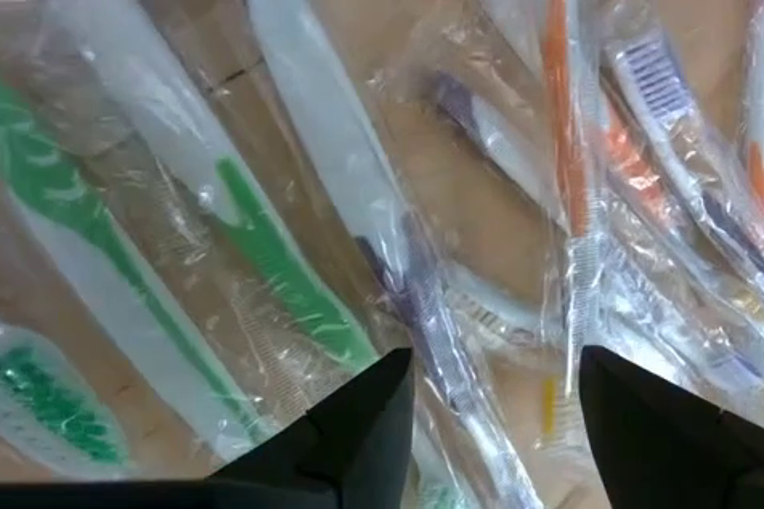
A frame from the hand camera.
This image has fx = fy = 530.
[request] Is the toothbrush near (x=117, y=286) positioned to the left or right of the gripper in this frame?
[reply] Left
